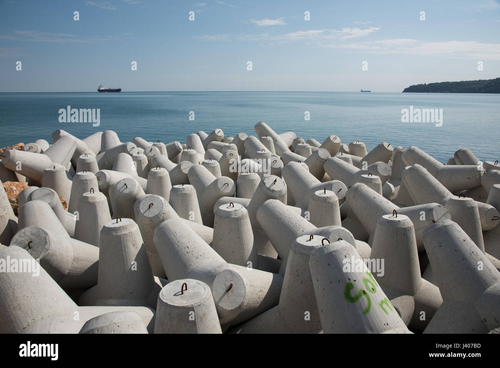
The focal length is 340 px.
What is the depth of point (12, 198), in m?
3.420
